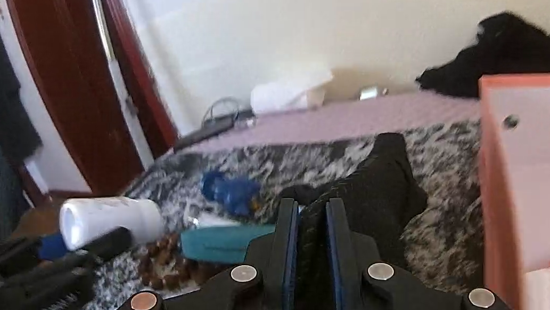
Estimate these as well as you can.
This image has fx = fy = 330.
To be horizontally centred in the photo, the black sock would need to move left.
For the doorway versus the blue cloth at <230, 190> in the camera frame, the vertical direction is up.
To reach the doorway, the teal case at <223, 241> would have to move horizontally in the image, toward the left.
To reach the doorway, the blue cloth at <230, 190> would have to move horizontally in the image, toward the left.
